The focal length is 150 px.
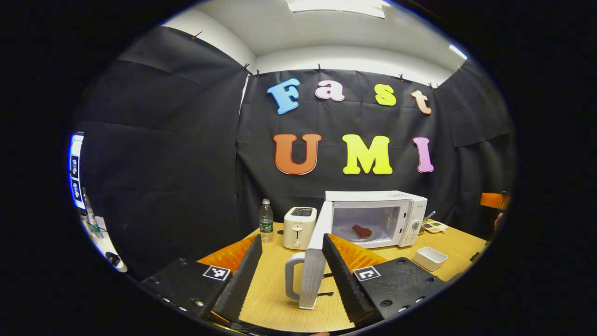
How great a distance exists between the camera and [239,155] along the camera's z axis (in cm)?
89.3

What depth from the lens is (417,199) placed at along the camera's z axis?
0.38 metres

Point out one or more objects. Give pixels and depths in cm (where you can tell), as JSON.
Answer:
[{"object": "water bottle", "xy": [266, 220]}, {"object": "toaster", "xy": [299, 227], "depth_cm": 47.4}, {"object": "wooden table", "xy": [270, 289]}, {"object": "white microwave", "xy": [373, 217], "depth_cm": 57.9}]

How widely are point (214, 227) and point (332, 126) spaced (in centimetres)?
98.8

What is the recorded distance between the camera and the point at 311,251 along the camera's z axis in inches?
5.59

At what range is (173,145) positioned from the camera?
1.683 feet

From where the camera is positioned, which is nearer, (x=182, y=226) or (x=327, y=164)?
(x=182, y=226)

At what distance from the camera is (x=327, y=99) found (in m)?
0.91

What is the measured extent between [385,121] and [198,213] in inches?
50.70

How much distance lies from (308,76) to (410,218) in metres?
1.18

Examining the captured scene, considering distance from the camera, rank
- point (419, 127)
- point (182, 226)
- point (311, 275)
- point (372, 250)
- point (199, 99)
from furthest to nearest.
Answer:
point (419, 127), point (199, 99), point (182, 226), point (372, 250), point (311, 275)

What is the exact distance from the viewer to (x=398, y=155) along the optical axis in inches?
31.19

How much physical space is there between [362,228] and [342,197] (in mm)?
198

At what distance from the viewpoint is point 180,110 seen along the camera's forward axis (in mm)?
516

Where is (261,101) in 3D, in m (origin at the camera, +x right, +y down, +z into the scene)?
(-0.249, -0.559, 0.940)

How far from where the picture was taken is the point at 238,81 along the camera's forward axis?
833mm

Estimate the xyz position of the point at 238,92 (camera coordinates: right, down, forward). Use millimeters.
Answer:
(-403, -612, 845)

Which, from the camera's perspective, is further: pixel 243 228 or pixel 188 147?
pixel 243 228
